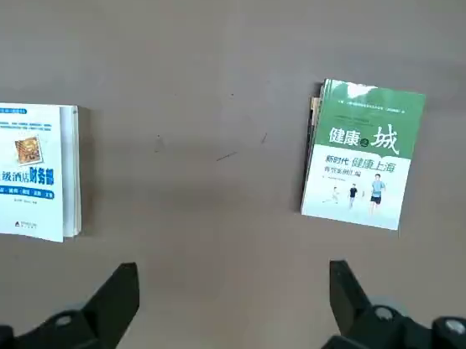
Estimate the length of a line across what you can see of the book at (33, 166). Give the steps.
Physical span: about 23.4 cm
Endpoints: (33, 105), (33, 237)
Span in the image = 237 - 105 = 132 px
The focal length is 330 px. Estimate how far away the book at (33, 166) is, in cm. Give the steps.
Distance from the camera = focal length * physical span / span in the image = 330 * 23.4 / 132 = 58.5 cm
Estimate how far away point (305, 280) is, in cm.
62.7
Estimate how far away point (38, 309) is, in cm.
63.2
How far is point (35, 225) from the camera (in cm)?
57.5
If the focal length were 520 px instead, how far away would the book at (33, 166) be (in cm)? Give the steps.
Distance from the camera = focal length * physical span / span in the image = 520 * 23.4 / 132 = 92.2 cm
